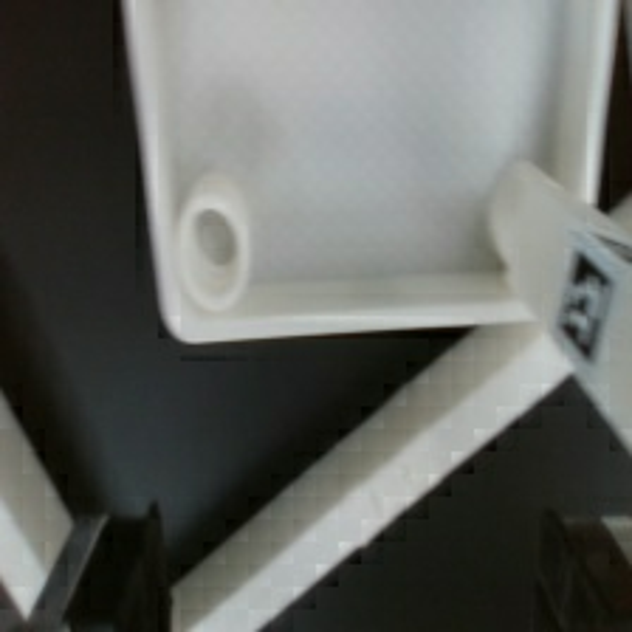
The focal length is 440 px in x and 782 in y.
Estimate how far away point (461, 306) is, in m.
0.231
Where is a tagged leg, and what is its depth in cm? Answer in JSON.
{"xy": [579, 269], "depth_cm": 17.6}
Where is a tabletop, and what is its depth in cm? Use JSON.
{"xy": [297, 424], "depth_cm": 26.9}
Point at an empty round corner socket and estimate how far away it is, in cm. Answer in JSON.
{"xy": [213, 249], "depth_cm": 23.1}
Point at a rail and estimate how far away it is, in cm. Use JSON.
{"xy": [396, 466], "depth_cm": 24.7}
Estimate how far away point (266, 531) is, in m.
0.267
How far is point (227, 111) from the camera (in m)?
0.222
